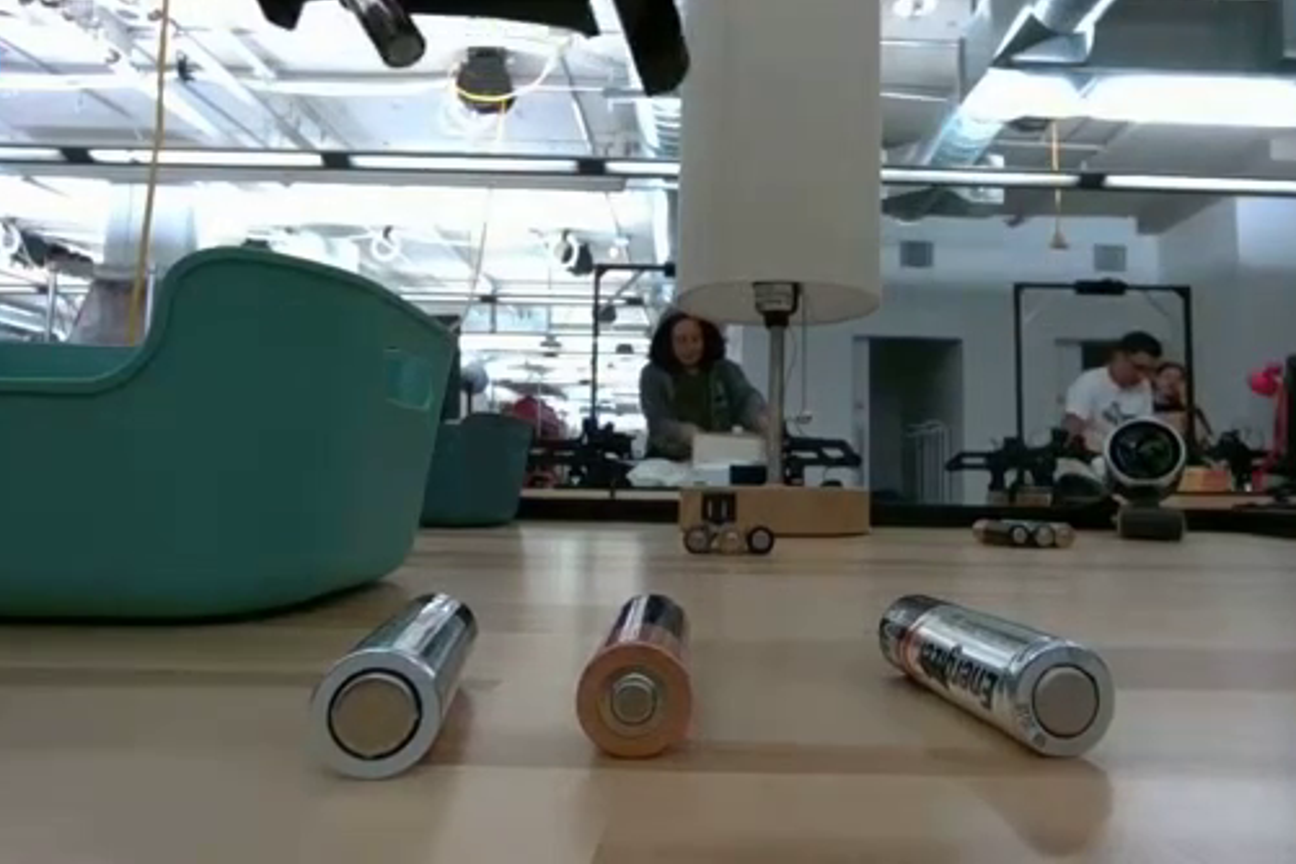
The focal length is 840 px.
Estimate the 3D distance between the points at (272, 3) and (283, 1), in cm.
0.6
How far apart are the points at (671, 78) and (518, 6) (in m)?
0.070
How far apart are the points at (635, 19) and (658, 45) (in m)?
0.032
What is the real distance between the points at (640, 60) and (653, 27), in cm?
3.6
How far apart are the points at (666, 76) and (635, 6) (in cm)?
2.8
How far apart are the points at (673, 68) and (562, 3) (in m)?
0.059
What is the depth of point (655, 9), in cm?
32.0
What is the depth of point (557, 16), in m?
0.275
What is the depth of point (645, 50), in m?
0.302
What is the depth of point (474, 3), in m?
0.269
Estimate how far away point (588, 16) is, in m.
0.273
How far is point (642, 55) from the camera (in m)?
0.303
